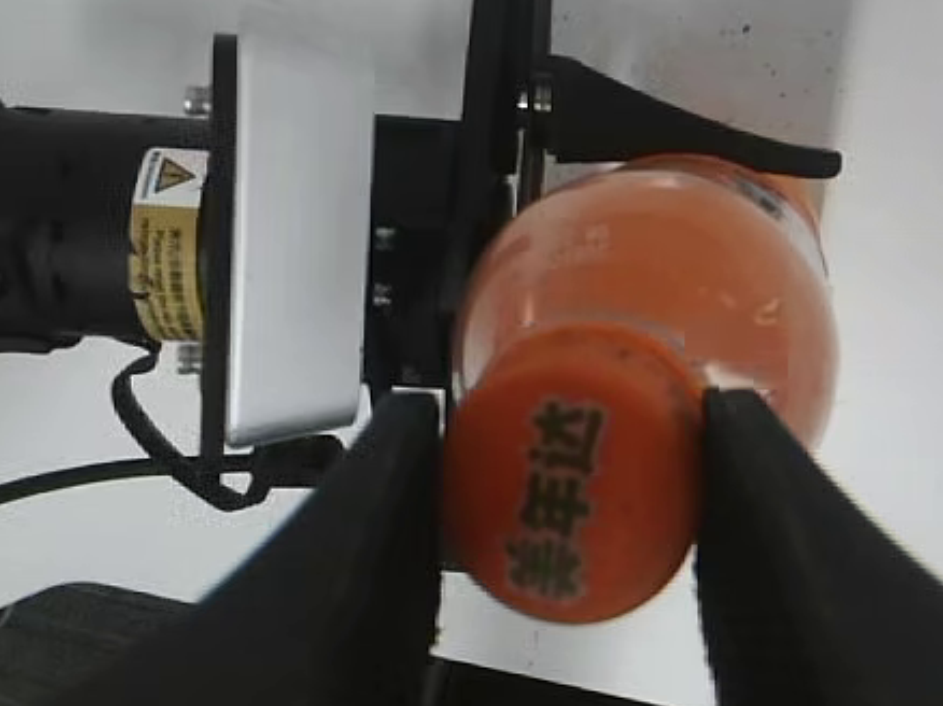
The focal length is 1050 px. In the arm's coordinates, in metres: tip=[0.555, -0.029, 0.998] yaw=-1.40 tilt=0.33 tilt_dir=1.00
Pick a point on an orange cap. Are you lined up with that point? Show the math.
Orange cap: at (573, 442)
Spot straight below the gripper: (575, 469)
Gap right in the picture ≈ 0.003 m
Gap up in the picture ≈ 0.009 m
Picture right, in the arm's axes = (cos(yaw), sin(yaw)) = (cos(-1.40), sin(-1.40)) = (0.170, -0.985)
Picture up, in the arm's axes = (-sin(yaw), cos(yaw)) = (0.985, 0.170)
Move = gap right * picture right + gap up * picture up = 0.003 * (0.170, -0.985) + 0.009 * (0.985, 0.170) = (0.009, -0.001) m
Goal = tip + move = (0.555, -0.029) + (0.009, -0.001) = (0.564, -0.030) m
Distance to move = sqrt(0.009^2 + (-0.001)^2) = 0.009 m
Lined up (within 0.02 m)? 0.009 < 0.02, so yes
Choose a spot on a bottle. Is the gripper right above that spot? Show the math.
Bottle: at (659, 280)
Spot straight below the gripper: (575, 469)
Gap right in the picture ≈ 0.006 m
Gap up in the picture ≈ 0.016 m
Picture right, in the arm's axes = (cos(yaw), sin(yaw)) = (cos(-1.40), sin(-1.40)) = (0.170, -0.985)
Picture up, in the arm's axes = (-sin(yaw), cos(yaw)) = (0.985, 0.170)
Move = gap right * picture right + gap up * picture up = 0.006 * (0.170, -0.985) + 0.016 * (0.985, 0.170) = (0.017, -0.003) m
Goal = tip + move = (0.555, -0.029) + (0.017, -0.003) = (0.572, -0.032) m
Distance to move = sqrt(0.017^2 + (-0.003)^2) = 0.017 m
Lined up (within 0.02 m)? 0.017 < 0.02, so yes
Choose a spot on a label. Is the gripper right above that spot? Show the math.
Label: at (162, 265)
Spot straight below the gripper: (575, 469)
Gap right in the picture ≈ -0.112 m
Gap up in the picture ≈ 0.000 m
Picture right, in the arm's axes = (cos(yaw), sin(yaw)) = (cos(-1.40), sin(-1.40)) = (0.170, -0.985)
Picture up, in the arm's axes = (-sin(yaw), cos(yaw)) = (0.985, 0.170)
Move = gap right * picture right + gap up * picture up = -0.112 * (0.170, -0.985) + 0.000 * (0.985, 0.170) = (-0.019, 0.110) m
Goal = tip + move = (0.555, -0.029) + (-0.019, 0.110) = (0.536, 0.081) m
Distance to move = sqrt((-0.019)^2 + 0.110^2) = 0.112 m
Lined up (within 0.02 m)? 0.112 >= 0.02, so no
